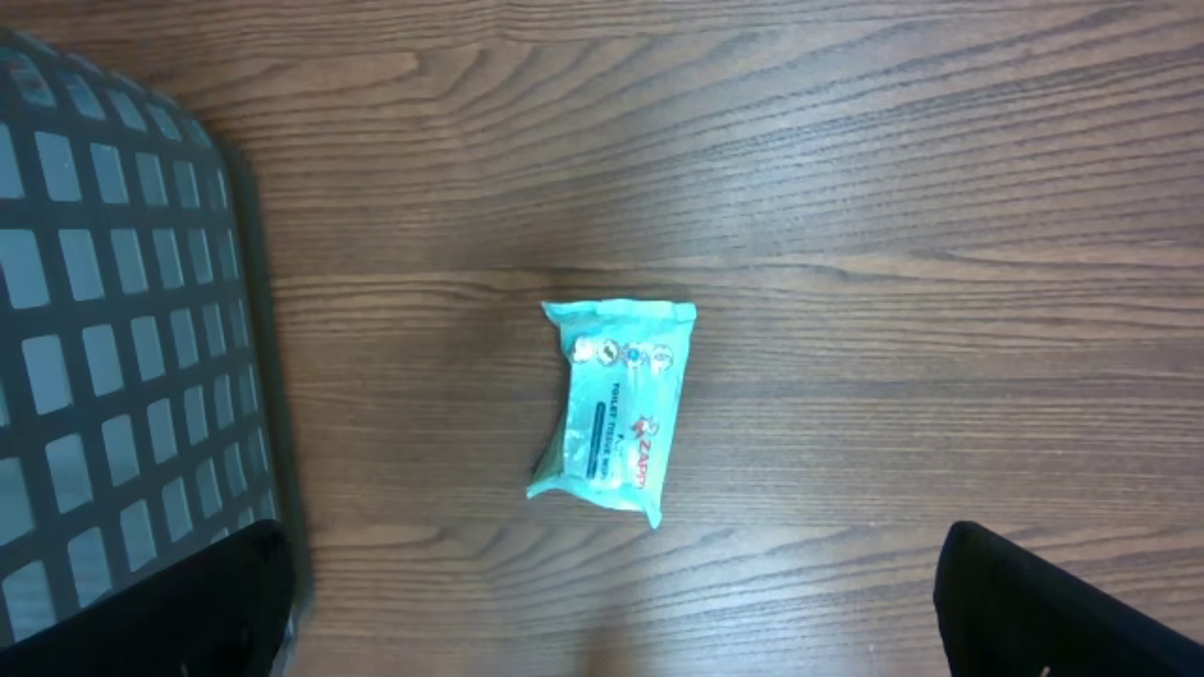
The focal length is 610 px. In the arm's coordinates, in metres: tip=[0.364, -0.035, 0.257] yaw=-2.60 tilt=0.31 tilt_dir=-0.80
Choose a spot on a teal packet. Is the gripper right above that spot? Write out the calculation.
Teal packet: at (625, 337)
Where the gripper would land: (637, 330)
Offset right in the picture ~ -0.006 m
Offset up in the picture ~ -0.004 m
Picture right, in the arm's axes = (cos(yaw), sin(yaw)) = (cos(-2.60), sin(-2.60)) = (-0.857, -0.516)
Picture up, in the arm's axes = (-sin(yaw), cos(yaw)) = (0.516, -0.857)
Move = offset right * picture right + offset up * picture up = -0.006 * (-0.857, -0.516) + (-0.004) * (0.516, -0.857) = (0.003, 0.007) m
New position = tip + move = (0.364, -0.035) + (0.003, 0.007) = (0.367, -0.028) m
Distance to move = sqrt(0.003**2 + 0.007**2) = 0.008 m
Lined up (within 0.02 m)? 0.008 < 0.02, so yes
